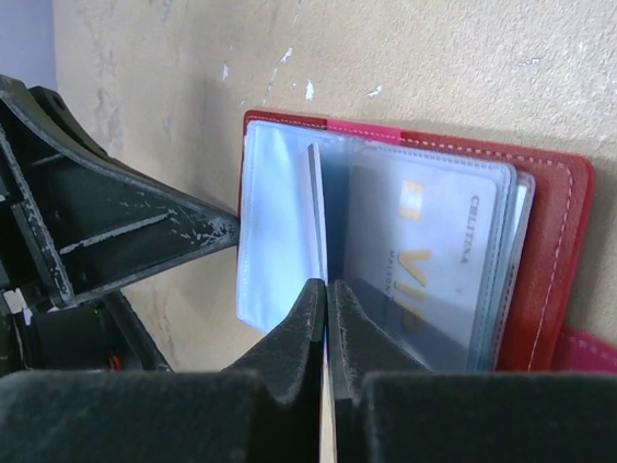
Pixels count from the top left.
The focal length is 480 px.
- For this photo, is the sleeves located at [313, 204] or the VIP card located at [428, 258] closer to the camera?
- The VIP card
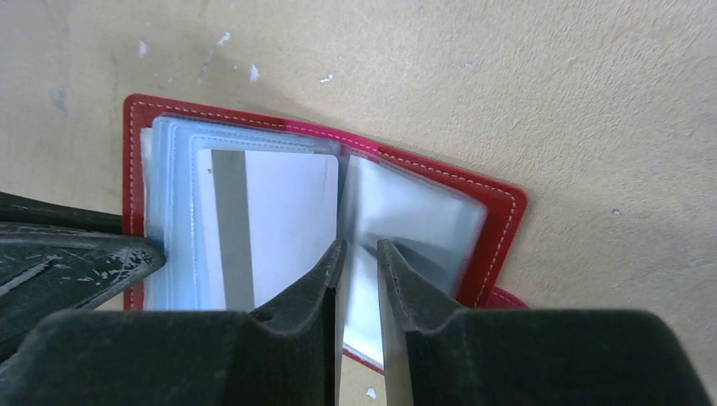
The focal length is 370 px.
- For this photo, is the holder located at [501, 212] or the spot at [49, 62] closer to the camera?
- The holder located at [501, 212]
